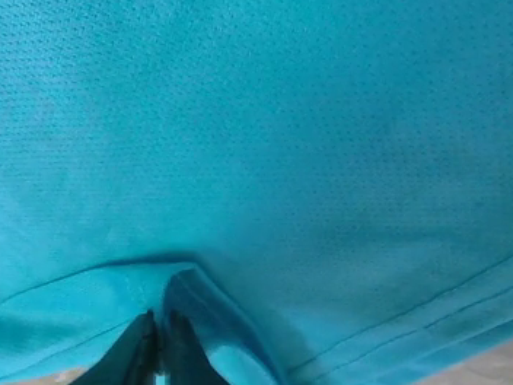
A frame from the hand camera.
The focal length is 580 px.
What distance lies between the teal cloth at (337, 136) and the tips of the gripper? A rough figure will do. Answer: About 7 centimeters.
